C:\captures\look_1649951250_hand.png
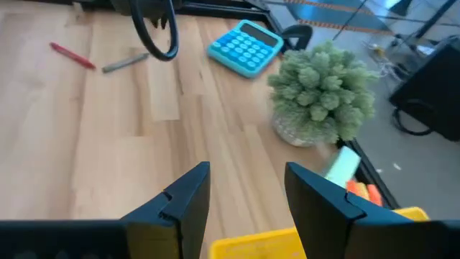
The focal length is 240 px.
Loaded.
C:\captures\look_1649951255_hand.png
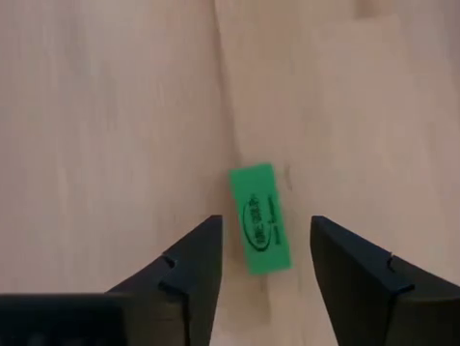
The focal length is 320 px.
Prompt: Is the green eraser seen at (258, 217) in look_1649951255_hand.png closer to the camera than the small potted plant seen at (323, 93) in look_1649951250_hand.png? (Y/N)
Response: Y.

